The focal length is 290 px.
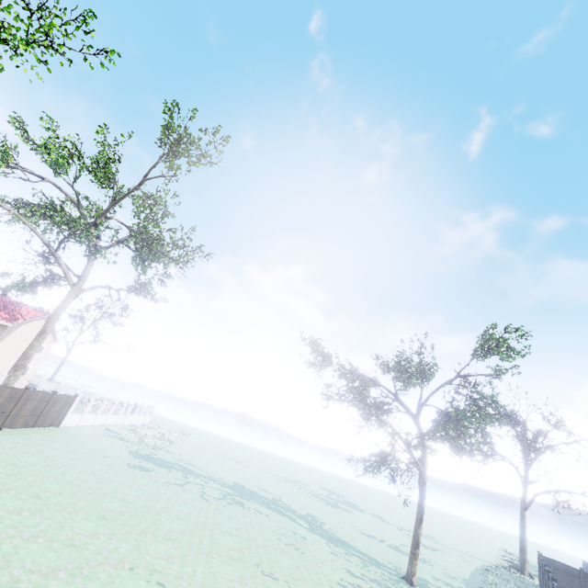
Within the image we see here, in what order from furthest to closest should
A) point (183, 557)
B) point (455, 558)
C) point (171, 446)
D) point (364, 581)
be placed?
1. point (171, 446)
2. point (455, 558)
3. point (364, 581)
4. point (183, 557)

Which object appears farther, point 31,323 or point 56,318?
point 31,323

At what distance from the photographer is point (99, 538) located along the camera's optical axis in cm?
950

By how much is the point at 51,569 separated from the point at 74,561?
683 mm

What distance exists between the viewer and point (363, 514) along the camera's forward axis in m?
33.2

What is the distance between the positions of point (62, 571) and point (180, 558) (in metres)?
3.78

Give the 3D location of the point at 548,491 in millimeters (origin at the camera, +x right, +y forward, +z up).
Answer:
(24423, 28266, -18947)

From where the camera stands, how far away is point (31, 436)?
18188 millimetres

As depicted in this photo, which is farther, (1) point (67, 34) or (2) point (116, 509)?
(1) point (67, 34)

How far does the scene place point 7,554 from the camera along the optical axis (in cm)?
739

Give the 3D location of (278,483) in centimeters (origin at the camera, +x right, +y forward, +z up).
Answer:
(-176, 3416, -2204)

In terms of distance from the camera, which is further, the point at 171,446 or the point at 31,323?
the point at 31,323

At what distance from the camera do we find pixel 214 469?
1163 inches

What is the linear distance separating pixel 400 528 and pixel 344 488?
25042mm

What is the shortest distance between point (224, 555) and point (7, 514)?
7308mm

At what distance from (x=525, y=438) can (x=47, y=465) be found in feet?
128

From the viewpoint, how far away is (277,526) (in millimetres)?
17062

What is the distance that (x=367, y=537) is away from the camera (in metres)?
22.9

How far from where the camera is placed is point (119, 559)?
8.74 m

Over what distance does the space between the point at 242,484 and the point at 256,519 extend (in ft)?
31.0

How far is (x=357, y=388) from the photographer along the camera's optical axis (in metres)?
15.8

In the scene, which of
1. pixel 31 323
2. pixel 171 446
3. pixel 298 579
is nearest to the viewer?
pixel 298 579

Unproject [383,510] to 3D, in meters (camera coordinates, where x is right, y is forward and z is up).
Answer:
(12.83, 42.12, -31.00)
